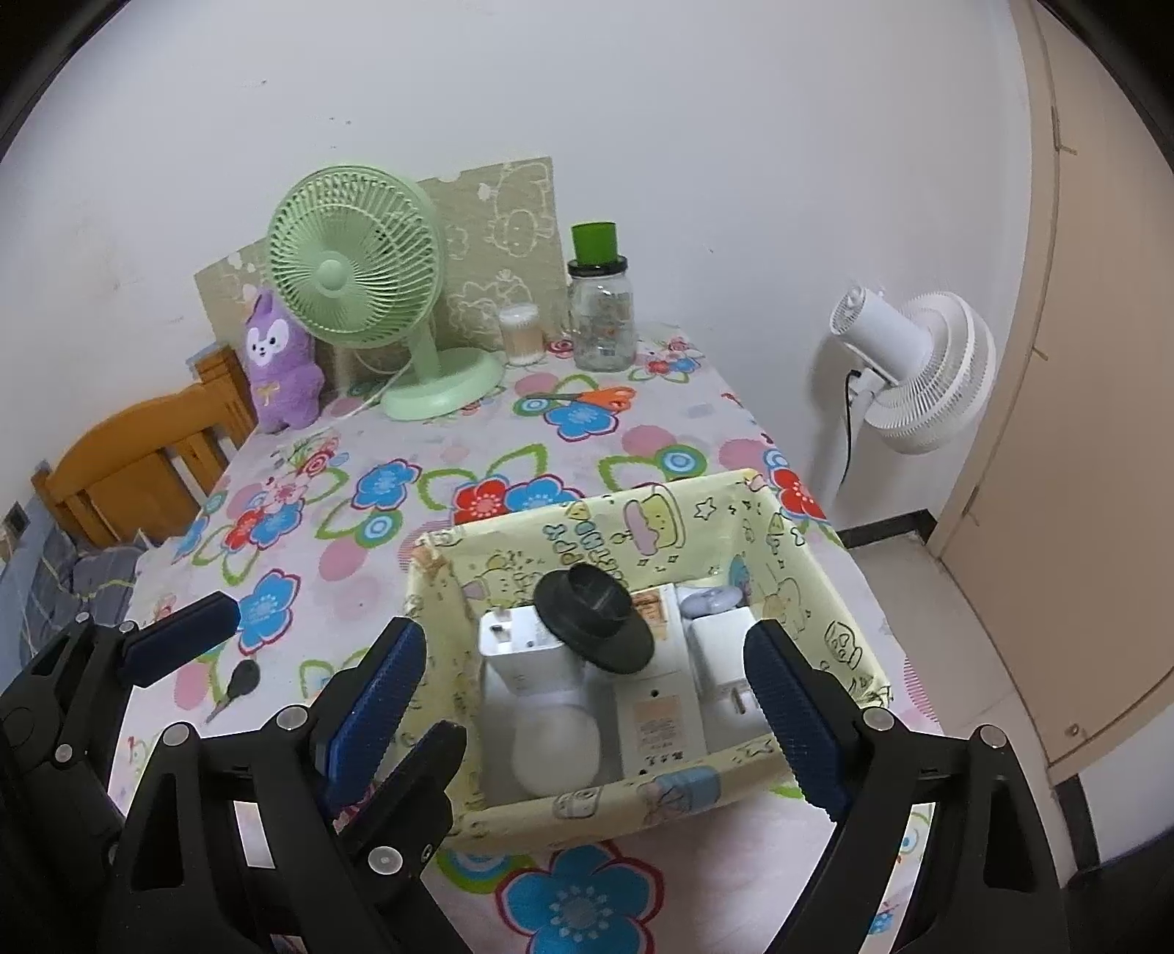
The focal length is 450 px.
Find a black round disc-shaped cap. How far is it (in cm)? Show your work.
Location: (580, 604)
Opposite edges: (544, 574), (649, 660)
Apparent size = √((649 − 544)² + (660 − 574)²) = 136 px
Physical size ≈ 7.1 cm
Distance from the camera = focal length × physical size / apparent size = 450 × 7.1 / 136 = 23.5 cm
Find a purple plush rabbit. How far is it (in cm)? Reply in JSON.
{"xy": [283, 372], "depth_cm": 51.7}
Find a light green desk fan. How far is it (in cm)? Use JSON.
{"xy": [356, 236], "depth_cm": 33.3}
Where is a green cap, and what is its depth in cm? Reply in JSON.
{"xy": [593, 240], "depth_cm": 45.0}
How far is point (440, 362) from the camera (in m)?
0.587
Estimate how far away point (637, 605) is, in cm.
26.5
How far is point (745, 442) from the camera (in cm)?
42.2
